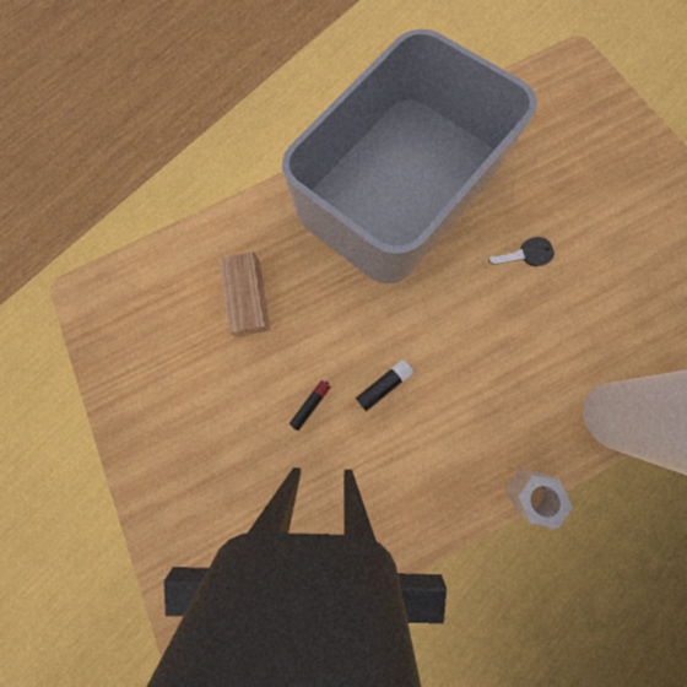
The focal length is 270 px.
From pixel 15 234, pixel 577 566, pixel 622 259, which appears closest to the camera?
pixel 577 566

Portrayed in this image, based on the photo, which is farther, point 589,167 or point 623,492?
point 589,167

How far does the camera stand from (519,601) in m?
0.193

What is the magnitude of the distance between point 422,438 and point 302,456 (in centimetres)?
9.8

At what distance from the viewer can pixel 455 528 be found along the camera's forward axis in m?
0.203

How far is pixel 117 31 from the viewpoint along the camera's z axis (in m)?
1.320

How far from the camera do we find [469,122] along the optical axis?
25.4cm

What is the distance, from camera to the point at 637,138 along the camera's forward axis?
257mm

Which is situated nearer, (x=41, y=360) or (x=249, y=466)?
(x=249, y=466)

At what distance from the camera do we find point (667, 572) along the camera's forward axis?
193mm

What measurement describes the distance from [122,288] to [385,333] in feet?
0.815

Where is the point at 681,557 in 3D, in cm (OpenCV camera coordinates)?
(24.6, 15.6, 19.4)

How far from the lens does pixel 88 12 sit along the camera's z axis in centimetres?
135.0

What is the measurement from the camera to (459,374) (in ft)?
0.733

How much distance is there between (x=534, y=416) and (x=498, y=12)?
1.403ft

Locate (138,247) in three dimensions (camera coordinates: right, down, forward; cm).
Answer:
(-19.8, -9.3, 25.7)

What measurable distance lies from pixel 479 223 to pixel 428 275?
0.070 meters
